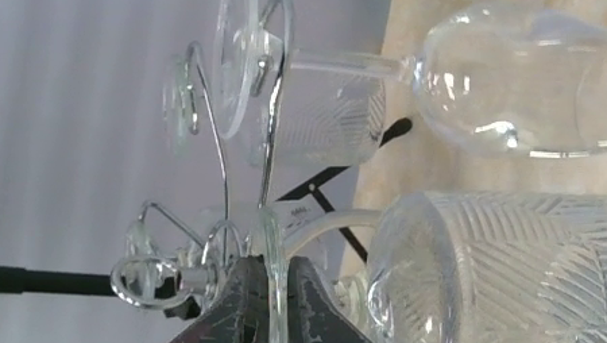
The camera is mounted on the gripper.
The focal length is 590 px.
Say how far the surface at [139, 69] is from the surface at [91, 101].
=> 2.6 inches
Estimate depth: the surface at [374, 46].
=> 32.4 inches
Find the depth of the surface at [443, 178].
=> 24.6 inches
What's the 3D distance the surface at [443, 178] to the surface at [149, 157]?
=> 13.5 inches
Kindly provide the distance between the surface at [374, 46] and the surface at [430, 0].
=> 5.8 inches
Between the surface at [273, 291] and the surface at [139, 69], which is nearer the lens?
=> The surface at [273, 291]
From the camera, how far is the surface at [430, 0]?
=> 26.9 inches
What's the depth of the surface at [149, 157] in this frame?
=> 27.5 inches
